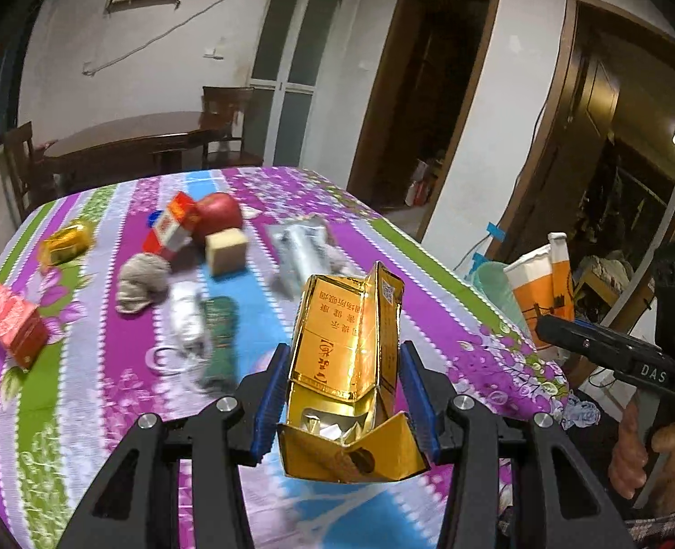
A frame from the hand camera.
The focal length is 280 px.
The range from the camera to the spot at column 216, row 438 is 6.0 cm.
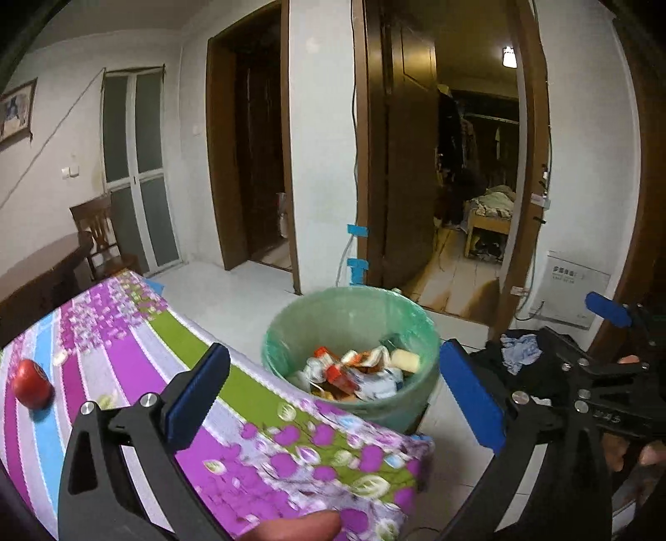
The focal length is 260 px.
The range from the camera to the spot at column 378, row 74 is 104.1 cm.
